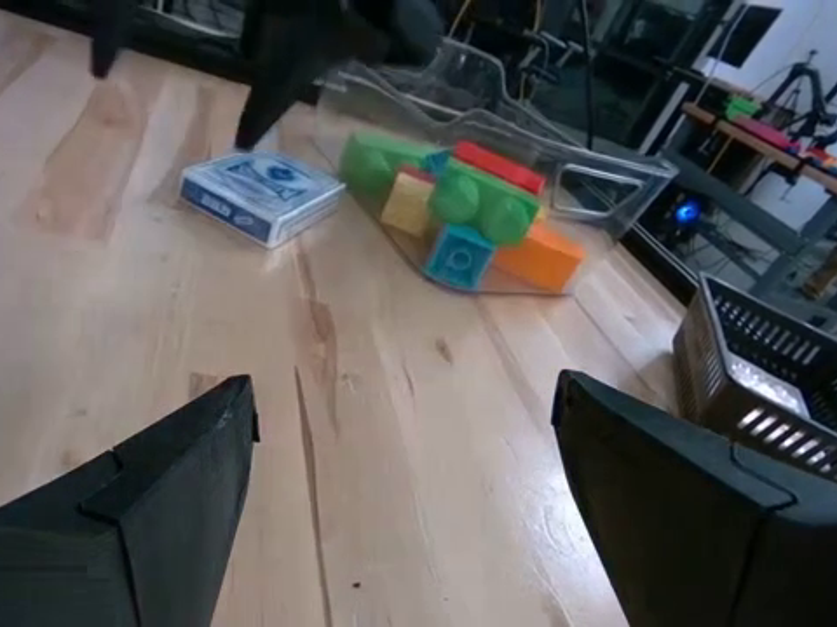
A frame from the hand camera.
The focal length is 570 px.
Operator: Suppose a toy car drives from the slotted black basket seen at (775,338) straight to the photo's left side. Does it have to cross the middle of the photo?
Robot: yes
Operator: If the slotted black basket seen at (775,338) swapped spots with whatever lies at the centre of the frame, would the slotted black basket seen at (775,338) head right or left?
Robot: left
